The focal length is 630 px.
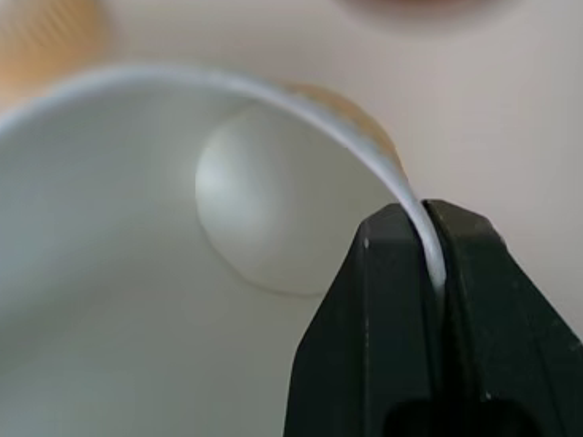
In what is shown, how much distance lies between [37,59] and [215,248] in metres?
0.12

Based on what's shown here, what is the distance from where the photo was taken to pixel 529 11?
23.6cm

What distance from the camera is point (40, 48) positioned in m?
0.22

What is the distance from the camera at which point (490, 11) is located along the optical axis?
9.42 inches

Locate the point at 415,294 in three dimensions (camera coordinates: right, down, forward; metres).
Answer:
(0.014, 0.008, 0.069)

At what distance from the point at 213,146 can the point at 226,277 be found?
0.107 ft

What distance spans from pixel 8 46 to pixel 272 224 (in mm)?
121

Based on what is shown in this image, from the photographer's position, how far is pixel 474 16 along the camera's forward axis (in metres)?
0.24

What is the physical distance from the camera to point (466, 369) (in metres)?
0.06

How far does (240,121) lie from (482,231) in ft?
0.26

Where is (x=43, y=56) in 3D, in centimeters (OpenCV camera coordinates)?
(-8.7, -5.8, 22.6)

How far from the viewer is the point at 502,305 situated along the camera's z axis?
67 mm

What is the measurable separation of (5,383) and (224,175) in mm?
71

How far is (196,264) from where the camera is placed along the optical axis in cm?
15.3

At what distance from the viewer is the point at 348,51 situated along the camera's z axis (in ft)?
0.81

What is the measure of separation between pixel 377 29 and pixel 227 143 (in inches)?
4.98

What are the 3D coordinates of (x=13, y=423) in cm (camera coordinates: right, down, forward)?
(-3.8, 2.8, 9.2)

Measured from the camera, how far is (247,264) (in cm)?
15.9
